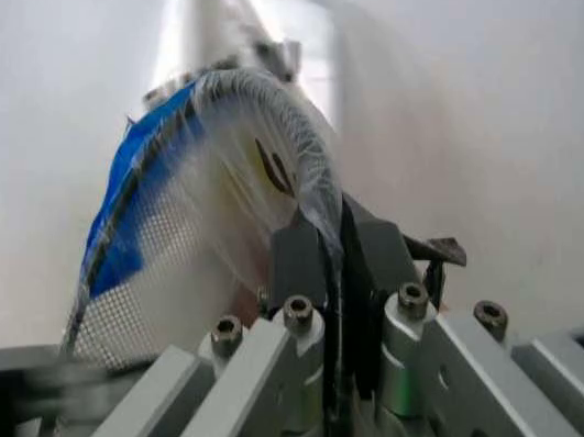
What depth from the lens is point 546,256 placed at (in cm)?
46.9

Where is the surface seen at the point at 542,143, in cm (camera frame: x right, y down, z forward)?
(30.2, -6.8, 42.8)

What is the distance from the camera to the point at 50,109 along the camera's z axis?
1.478 ft

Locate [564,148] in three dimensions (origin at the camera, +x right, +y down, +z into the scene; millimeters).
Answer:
(328, -63, 428)

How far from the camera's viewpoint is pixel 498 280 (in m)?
0.483

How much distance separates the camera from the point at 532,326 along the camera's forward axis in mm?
499

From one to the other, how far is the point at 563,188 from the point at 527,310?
0.134 m

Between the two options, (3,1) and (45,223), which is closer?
(3,1)

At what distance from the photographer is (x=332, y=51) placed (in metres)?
0.339

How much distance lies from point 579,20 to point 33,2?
0.623 metres

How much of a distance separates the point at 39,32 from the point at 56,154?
115mm

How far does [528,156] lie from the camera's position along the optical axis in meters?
0.434

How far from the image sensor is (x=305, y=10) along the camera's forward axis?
346mm

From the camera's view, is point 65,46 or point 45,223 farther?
point 45,223

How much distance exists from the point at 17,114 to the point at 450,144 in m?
0.555

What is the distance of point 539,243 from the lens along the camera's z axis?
46.4cm

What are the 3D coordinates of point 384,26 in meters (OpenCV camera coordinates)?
(0.104, -0.163, 0.401)

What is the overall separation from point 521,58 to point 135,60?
450 millimetres

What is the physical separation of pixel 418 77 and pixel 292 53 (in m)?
0.164

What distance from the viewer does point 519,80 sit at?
410mm
